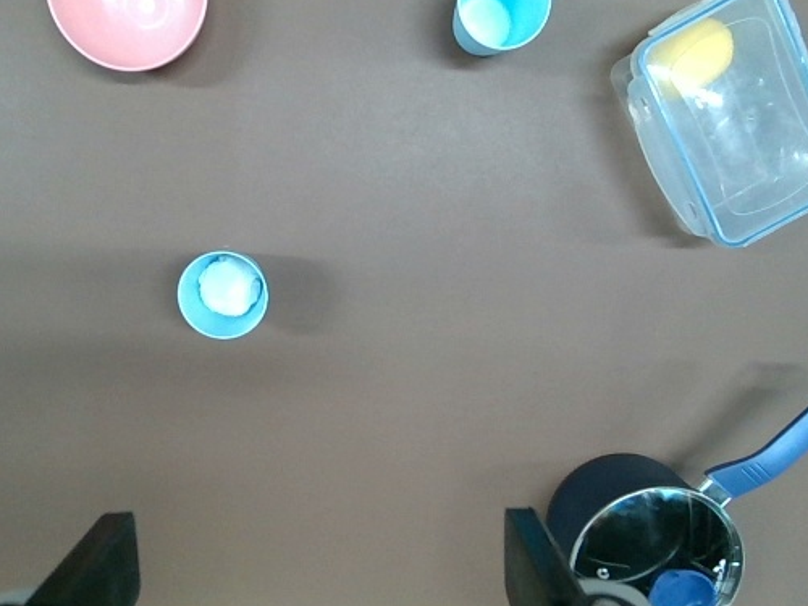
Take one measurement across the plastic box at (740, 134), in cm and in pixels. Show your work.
Physical size ≈ 21.0 cm
Edge pixels: (685, 8), (781, 225)
Size in the image = √((781 - 685)² + (225 - 8)²) = 237 px
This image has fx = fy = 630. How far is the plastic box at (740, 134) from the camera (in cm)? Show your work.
Depth = focal length × physical size / size in the image = 630 × 21.0 / 237 = 55.8 cm
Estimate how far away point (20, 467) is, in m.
0.641
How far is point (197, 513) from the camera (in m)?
0.658
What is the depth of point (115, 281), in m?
0.611
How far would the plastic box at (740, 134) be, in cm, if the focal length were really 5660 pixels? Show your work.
Depth = focal length × physical size / size in the image = 5660 × 21.0 / 237 = 501.5 cm
